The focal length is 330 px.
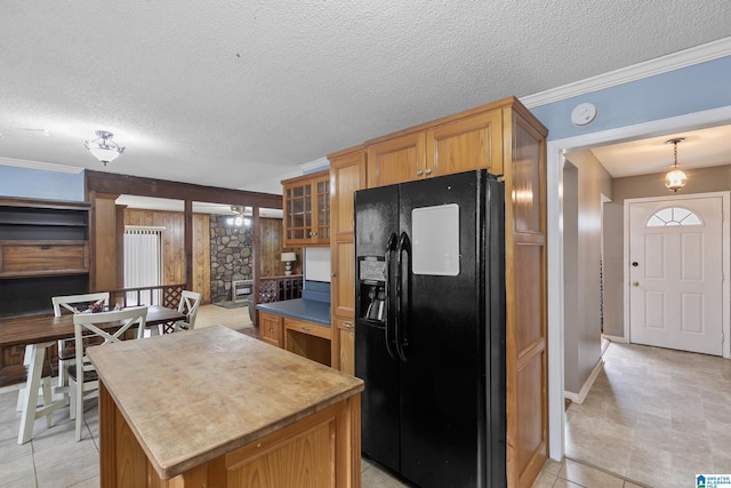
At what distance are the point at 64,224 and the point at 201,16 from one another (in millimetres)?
4058

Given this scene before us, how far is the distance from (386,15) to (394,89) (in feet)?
2.40

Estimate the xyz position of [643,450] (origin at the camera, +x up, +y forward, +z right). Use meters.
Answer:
(-1.49, 2.39, 2.00)

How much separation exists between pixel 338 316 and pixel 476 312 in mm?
1259

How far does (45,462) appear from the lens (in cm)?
230

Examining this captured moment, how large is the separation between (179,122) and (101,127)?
0.70 meters

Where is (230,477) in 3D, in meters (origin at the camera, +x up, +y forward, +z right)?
(-0.68, 0.97, -0.39)

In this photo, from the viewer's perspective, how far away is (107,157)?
9.45ft

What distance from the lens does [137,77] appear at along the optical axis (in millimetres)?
1992

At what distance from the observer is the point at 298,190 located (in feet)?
12.2

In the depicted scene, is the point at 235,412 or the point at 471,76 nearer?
the point at 235,412

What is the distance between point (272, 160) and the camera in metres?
3.97

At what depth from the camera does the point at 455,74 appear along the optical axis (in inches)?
78.6

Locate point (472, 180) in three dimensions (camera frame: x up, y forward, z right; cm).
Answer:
(32, 165, 53)

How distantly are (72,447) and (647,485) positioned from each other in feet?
12.9

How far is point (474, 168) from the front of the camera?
72.6 inches

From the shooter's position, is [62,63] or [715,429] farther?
[715,429]

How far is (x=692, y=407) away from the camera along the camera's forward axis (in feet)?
9.86

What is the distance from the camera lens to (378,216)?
210 centimetres

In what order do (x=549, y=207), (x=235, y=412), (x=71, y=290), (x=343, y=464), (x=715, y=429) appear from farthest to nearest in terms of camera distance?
(x=71, y=290) → (x=715, y=429) → (x=549, y=207) → (x=343, y=464) → (x=235, y=412)

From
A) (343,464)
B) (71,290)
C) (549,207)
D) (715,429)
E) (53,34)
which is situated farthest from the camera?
(71,290)

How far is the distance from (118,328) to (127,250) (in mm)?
5064

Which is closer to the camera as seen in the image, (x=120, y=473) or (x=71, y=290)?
(x=120, y=473)
